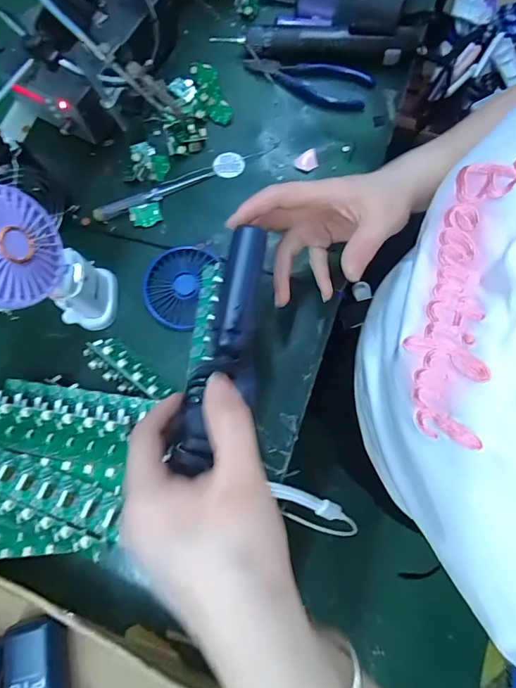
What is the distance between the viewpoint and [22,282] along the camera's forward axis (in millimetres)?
295

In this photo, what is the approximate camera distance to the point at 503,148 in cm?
26.5

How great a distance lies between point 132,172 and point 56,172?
8.8 centimetres

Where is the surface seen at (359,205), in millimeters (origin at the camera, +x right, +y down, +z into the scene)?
(76, -105, 307)

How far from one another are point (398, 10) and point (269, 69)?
0.526 ft

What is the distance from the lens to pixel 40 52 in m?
0.31

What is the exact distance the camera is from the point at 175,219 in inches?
17.58

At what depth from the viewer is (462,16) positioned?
0.79 meters

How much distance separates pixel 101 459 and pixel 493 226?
34.7cm

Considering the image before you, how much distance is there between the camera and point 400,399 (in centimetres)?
28.0

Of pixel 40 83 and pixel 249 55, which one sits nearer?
pixel 40 83

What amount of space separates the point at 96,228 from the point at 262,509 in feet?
1.19

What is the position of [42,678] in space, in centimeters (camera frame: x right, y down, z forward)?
(-16.7, 25.6, 35.1)

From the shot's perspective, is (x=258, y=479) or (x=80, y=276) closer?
(x=258, y=479)

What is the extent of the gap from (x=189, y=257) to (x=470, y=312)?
278 millimetres

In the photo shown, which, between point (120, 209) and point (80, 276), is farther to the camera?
point (120, 209)

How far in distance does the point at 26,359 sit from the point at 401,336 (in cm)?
36.7

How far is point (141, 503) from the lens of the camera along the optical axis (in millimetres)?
221

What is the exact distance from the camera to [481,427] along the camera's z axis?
8.58 inches

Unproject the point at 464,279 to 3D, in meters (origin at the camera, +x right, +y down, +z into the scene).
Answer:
(0.133, -0.043, 0.271)

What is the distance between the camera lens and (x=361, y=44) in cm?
44.7

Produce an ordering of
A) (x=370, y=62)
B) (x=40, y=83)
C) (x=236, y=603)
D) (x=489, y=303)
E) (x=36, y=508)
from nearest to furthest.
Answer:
(x=236, y=603)
(x=489, y=303)
(x=36, y=508)
(x=40, y=83)
(x=370, y=62)

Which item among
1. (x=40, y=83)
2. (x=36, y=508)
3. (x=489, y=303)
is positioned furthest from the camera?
(x=40, y=83)
